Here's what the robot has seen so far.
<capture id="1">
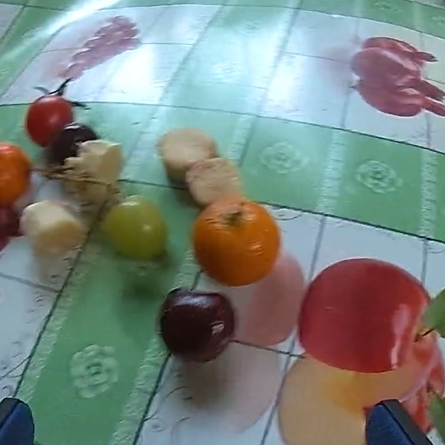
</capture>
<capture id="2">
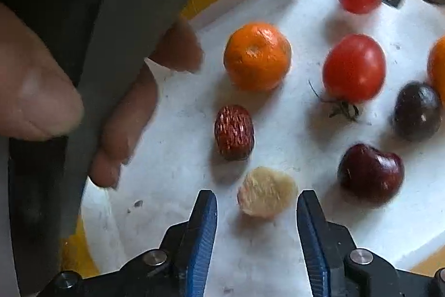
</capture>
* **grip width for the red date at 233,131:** 2 centimeters
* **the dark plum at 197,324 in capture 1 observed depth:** 15 centimeters
